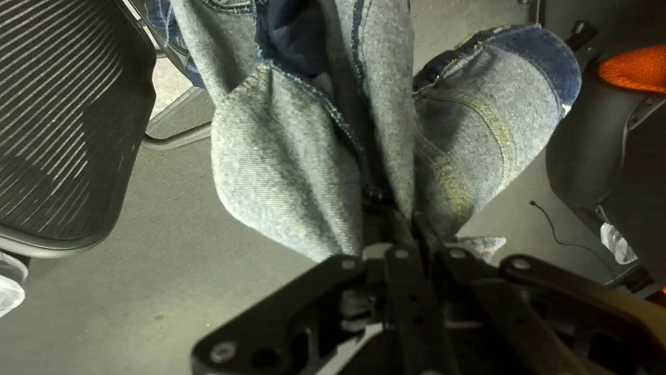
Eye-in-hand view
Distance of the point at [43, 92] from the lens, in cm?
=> 51.5 centimeters.
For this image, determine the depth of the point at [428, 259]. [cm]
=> 13.6 centimeters.
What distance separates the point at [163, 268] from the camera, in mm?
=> 1838 millimeters.
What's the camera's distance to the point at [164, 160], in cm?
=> 155.0 centimeters.
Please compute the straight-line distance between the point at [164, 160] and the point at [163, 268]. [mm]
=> 590 millimeters.
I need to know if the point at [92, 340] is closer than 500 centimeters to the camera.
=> Yes.
